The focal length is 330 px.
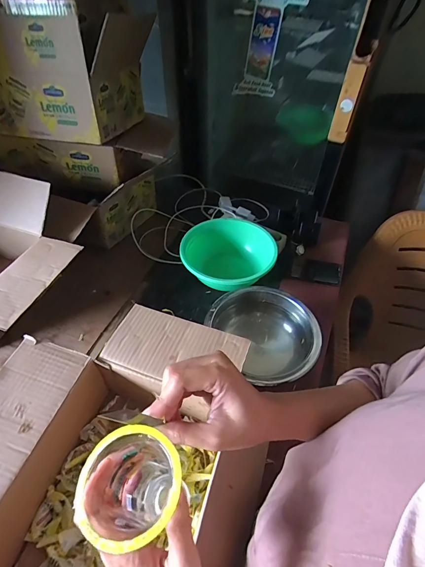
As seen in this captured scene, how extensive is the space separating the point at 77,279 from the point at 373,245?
3.006 feet

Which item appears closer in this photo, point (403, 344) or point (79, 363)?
point (79, 363)

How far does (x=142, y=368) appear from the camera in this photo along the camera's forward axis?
52.4 cm

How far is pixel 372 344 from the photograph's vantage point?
1182mm

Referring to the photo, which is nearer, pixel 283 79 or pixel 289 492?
pixel 289 492

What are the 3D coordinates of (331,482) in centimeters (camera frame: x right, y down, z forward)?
(9.2, 15.5, 25.4)

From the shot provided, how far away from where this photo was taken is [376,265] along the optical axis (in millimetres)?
1105

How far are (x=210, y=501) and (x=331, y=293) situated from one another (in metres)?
0.56

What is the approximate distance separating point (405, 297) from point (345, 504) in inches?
41.96

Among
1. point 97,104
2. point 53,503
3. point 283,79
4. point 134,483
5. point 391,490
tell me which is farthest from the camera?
point 283,79

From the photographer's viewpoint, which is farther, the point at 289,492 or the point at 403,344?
the point at 403,344

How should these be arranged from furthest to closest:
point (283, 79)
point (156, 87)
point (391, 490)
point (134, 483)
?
point (283, 79) > point (156, 87) > point (134, 483) > point (391, 490)

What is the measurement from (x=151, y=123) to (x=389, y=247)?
2.767ft

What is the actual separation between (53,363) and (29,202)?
15.36 inches

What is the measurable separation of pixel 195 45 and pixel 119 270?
63.4cm

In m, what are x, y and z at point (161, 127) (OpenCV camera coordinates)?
(-0.143, -0.437, 0.917)

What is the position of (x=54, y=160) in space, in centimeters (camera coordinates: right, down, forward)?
(-39.2, -30.6, 81.1)

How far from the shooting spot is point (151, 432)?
24.0 centimetres

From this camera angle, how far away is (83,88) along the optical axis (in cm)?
65.7

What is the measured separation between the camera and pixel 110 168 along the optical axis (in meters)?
0.81

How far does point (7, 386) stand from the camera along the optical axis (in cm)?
48.6

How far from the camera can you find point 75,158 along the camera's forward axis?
802mm

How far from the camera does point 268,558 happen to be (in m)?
0.30
